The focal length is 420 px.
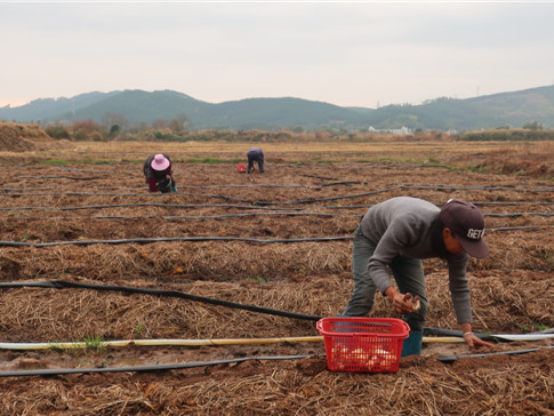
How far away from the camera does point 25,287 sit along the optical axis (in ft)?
14.5

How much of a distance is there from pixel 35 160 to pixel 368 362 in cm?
2282

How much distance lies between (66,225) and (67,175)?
27.3 feet

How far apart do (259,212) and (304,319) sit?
4545 millimetres

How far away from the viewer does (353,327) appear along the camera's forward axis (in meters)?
2.94

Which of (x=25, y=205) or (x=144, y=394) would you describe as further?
(x=25, y=205)

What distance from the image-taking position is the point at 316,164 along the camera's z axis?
2126cm

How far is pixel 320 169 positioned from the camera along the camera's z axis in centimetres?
1800

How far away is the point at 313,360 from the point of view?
115 inches

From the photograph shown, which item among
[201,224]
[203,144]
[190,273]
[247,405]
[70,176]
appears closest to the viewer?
[247,405]

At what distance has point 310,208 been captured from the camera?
906cm

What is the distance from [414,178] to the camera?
1457 centimetres

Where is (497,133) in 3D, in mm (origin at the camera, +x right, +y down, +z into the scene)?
(30784, -10484, 60806)

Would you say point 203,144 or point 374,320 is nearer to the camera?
point 374,320

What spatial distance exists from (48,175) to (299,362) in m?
14.0

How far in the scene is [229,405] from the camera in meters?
2.54

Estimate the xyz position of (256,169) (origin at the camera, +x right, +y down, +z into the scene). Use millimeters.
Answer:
(-876, -1604, 17588)

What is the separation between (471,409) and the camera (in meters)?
2.53

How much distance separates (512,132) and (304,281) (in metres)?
66.0

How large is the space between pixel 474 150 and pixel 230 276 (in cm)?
3173

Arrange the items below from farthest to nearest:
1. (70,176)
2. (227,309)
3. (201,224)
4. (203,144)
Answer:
(203,144) → (70,176) → (201,224) → (227,309)

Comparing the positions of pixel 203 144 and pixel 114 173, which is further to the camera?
pixel 203 144

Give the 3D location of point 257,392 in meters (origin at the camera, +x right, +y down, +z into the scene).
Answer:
(-0.12, 1.16, 2.64)
